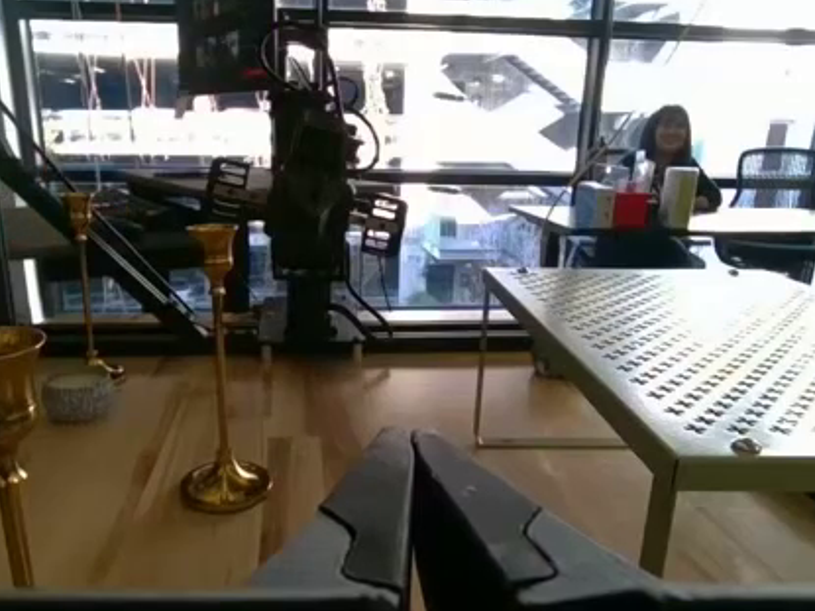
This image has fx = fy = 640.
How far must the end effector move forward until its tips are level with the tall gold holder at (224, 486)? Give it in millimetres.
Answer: Approximately 296 millimetres
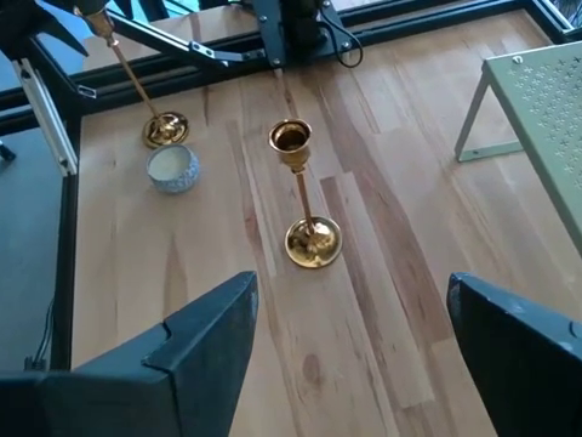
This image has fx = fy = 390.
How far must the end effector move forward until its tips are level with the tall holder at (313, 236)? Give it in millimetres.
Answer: Approximately 324 millimetres
